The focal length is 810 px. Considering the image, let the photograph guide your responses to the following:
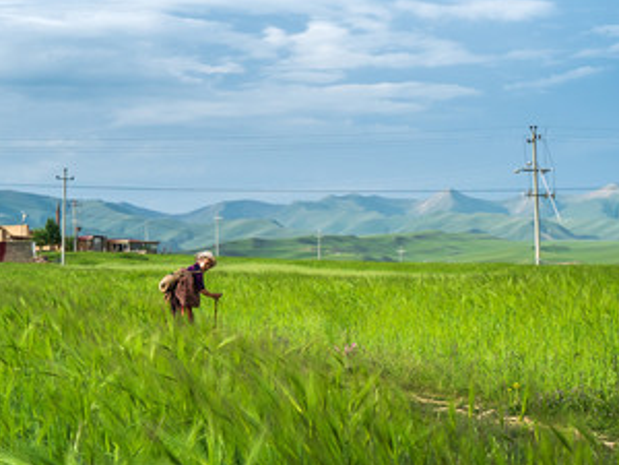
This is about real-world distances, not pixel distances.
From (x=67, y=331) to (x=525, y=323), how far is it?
21.9ft

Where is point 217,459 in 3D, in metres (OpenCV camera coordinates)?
(-0.26, 0.63, 2.24)

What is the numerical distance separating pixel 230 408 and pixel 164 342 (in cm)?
280

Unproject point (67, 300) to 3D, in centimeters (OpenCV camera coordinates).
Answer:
(-286, 80, 944)

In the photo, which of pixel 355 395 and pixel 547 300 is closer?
pixel 355 395

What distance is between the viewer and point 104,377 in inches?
158

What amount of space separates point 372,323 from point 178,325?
6.53 m

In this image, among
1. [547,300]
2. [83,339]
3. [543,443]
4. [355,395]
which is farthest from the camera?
[547,300]

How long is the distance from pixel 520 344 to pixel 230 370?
656 centimetres

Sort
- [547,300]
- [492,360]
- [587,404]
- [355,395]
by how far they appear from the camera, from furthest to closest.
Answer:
[547,300], [492,360], [587,404], [355,395]

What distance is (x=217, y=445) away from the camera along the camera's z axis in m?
2.45

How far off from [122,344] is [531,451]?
3.47 metres

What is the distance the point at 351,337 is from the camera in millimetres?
12704

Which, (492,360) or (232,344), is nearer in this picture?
(232,344)

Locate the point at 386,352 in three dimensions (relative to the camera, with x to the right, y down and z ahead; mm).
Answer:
(1040, 1619, 10933)

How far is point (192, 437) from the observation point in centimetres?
229

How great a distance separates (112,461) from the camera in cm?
241

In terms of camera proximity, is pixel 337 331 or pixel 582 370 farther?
pixel 337 331

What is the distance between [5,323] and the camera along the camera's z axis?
710 cm

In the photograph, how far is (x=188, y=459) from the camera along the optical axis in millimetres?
2233

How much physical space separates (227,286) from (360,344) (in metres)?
12.7

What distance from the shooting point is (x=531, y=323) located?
1080cm

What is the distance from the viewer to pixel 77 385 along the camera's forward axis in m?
3.92
